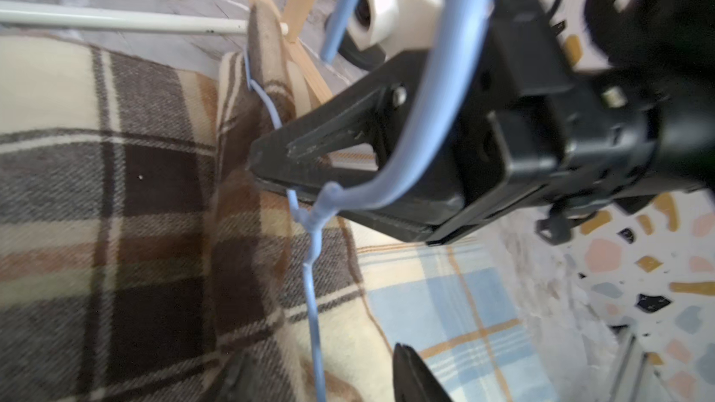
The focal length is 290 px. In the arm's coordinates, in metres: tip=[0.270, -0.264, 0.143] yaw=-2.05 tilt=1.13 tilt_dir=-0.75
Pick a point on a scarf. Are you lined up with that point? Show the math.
Scarf: pixel (53, 198)
Going straight down, the gripper lands at: (277, 373)
Gap right in the picture ≈ -0.115 m
Gap up in the picture ≈ 0.071 m
Picture right, in the arm's axes = (cos(yaw), sin(yaw)) = (cos(-2.05), sin(-2.05)) = (-0.461, -0.887)
Picture up, in the arm's axes = (-sin(yaw), cos(yaw)) = (0.887, -0.461)
Move = gap right × picture right + gap up × picture up = -0.115 × (-0.461, -0.887) + 0.071 × (0.887, -0.461) = (0.116, 0.069) m
Target = tip + move = (0.270, -0.264) + (0.116, 0.069) = (0.386, -0.195) m
Distance to move = √(0.116² + 0.069²) = 0.135 m
Lined up (within 0.02 m)? 0.135 ≥ 0.02, so no
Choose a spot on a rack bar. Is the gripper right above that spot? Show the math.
Rack bar: pixel (76, 18)
Going straight down, the gripper lands at: (277, 373)
Gap right in the picture ≈ -0.169 m
Gap up in the picture ≈ 0.228 m
Picture right, in the arm's axes = (cos(yaw), sin(yaw)) = (cos(-2.05), sin(-2.05)) = (-0.461, -0.887)
Picture up, in the arm's axes = (-sin(yaw), cos(yaw)) = (0.887, -0.461)
Move = gap right × picture right + gap up × picture up = -0.169 × (-0.461, -0.887) + 0.228 × (0.887, -0.461) = (0.280, 0.045) m
Target = tip + move = (0.270, -0.264) + (0.280, 0.045) = (0.550, -0.219) m
Distance to move = √(0.280² + 0.045²) = 0.284 m
Lined up (within 0.02 m)? 0.284 ≥ 0.02, so no
